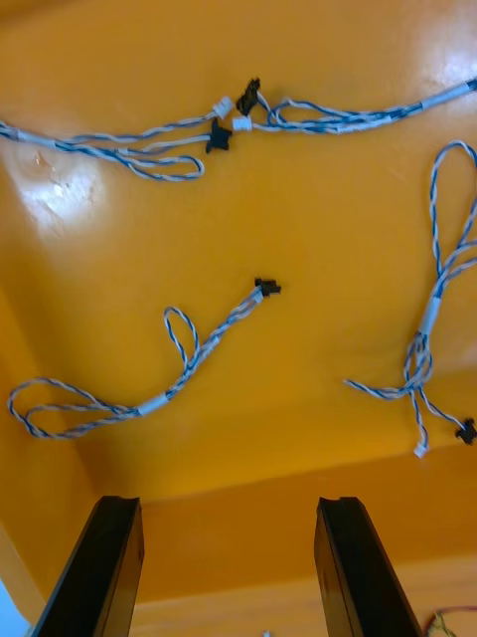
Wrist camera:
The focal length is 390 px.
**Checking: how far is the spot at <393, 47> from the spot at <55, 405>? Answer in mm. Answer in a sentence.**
The 3D distance between the spot at <393, 47> and the spot at <55, 405> comes to 245 millimetres.

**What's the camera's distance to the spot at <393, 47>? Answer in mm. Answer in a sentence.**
In this image, the depth of the spot at <393, 47> is roughly 164 millimetres.

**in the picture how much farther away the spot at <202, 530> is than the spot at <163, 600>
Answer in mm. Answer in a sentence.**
The distance from the camera to the spot at <202, 530> minus the distance to the spot at <163, 600> comes out to 30 millimetres.

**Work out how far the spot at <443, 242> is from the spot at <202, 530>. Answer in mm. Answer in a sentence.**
The distance of the spot at <443, 242> from the spot at <202, 530> is about 201 millimetres.

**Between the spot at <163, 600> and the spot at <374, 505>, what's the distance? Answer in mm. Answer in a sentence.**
The estimated distance from the spot at <374, 505> to the spot at <163, 600> is 118 millimetres.

